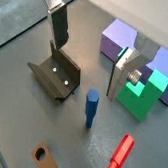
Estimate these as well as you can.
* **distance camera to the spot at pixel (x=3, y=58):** 15.2 inches.
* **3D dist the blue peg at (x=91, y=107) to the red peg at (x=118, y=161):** 4.0 inches.
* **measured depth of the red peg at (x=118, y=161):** 9.7 inches.
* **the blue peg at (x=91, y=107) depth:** 9.0 inches.
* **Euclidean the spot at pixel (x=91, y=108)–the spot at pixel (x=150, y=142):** 6.5 inches.
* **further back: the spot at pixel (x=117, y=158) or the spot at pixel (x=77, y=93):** The spot at pixel (x=77, y=93).
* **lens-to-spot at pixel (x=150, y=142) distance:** 11.3 inches.
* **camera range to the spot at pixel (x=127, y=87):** 11.4 inches.
